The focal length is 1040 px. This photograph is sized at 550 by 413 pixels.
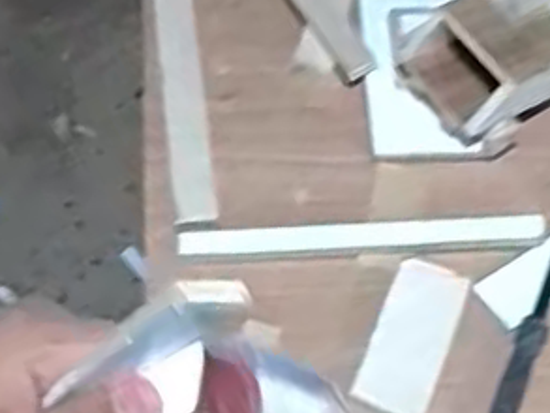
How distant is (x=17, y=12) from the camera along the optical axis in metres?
1.737

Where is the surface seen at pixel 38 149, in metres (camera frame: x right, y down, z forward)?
(-0.372, -0.090, 1.633)

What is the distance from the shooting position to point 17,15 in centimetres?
173.4

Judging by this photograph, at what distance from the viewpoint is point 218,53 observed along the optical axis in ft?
2.933

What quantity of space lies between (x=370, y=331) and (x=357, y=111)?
194 millimetres

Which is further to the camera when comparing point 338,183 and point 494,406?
point 338,183

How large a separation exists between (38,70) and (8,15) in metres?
0.117

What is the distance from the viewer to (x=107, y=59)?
5.562ft

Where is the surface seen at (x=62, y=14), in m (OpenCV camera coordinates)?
(-0.357, -0.324, 1.744)

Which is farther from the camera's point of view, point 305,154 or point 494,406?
point 305,154

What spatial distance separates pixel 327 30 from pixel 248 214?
187 mm

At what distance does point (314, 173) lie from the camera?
84.1 cm

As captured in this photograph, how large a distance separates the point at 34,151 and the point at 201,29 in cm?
79.7

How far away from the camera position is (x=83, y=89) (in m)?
1.670

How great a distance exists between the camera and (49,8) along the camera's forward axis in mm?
1736

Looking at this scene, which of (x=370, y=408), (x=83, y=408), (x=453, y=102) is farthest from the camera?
(x=453, y=102)

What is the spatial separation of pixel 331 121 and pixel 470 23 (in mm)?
140

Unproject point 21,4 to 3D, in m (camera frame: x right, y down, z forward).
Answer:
(-0.427, -0.340, 1.746)

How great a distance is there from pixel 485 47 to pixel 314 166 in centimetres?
16.3

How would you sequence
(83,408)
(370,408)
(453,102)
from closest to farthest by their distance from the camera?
(83,408), (370,408), (453,102)

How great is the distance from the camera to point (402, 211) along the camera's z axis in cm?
82.3

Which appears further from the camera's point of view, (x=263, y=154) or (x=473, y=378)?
(x=263, y=154)

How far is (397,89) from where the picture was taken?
2.823ft
